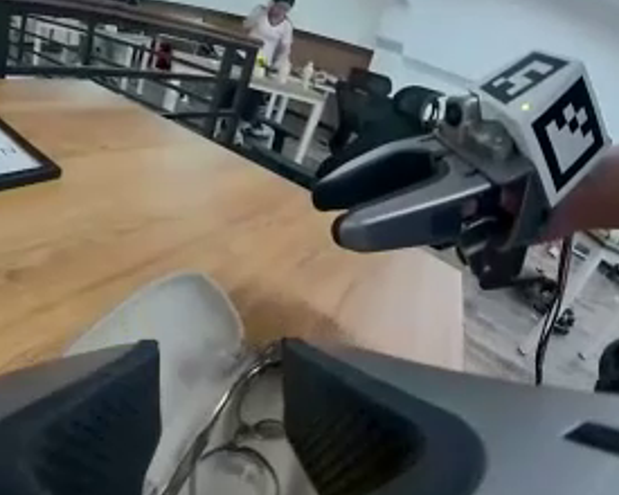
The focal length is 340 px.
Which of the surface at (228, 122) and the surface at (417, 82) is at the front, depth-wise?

surface at (228, 122)

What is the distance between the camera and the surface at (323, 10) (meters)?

4.24

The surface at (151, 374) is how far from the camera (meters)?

0.09

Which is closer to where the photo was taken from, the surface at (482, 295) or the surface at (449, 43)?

surface at (482, 295)

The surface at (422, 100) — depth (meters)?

1.27

